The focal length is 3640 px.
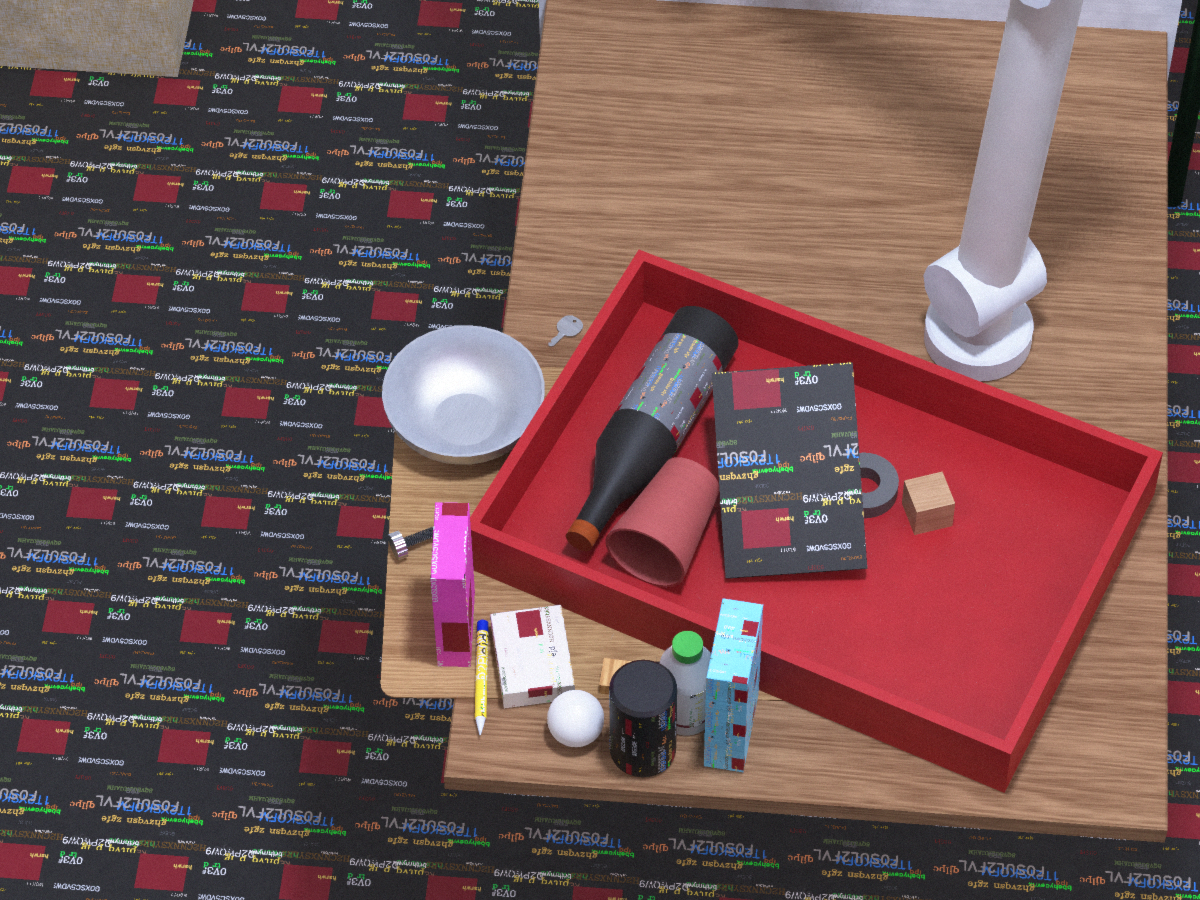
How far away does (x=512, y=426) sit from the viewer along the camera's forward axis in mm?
3841

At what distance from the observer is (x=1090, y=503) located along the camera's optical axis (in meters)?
3.79

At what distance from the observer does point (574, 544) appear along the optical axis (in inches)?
146.68

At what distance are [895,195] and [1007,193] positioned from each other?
1.310 feet

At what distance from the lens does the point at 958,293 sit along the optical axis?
12.429 ft

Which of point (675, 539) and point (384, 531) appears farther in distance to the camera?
point (384, 531)

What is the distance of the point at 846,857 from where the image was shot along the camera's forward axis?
436.5 cm

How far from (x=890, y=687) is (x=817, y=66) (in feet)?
2.73

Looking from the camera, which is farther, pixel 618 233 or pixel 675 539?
pixel 618 233

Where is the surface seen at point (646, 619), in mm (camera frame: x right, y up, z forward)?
(47, -170, 3658)

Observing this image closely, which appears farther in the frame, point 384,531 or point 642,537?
point 384,531

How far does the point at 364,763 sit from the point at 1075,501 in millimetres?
1074

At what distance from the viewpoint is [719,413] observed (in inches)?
147.17

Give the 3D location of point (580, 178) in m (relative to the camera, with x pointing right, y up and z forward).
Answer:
(-0.022, 0.302, 4.050)

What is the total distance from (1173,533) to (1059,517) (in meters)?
0.89

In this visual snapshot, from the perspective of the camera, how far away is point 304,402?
476.1 centimetres

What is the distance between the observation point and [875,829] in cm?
438.7
